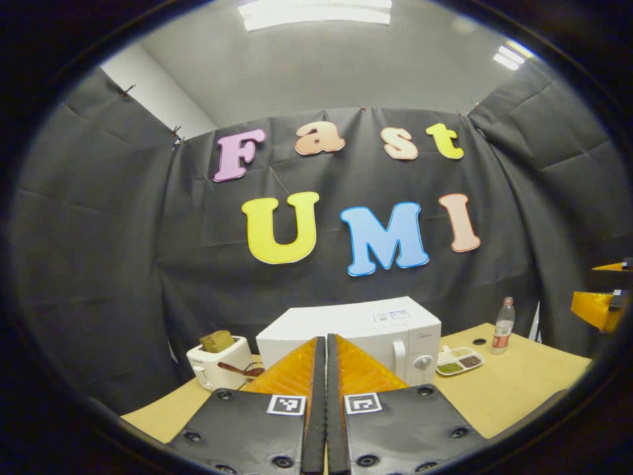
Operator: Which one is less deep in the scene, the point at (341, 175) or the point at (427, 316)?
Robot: The point at (427, 316)
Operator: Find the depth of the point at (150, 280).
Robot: 737 mm
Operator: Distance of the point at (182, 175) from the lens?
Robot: 1003 mm
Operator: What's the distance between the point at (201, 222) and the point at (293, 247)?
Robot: 494 mm
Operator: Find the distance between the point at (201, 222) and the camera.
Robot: 936 mm
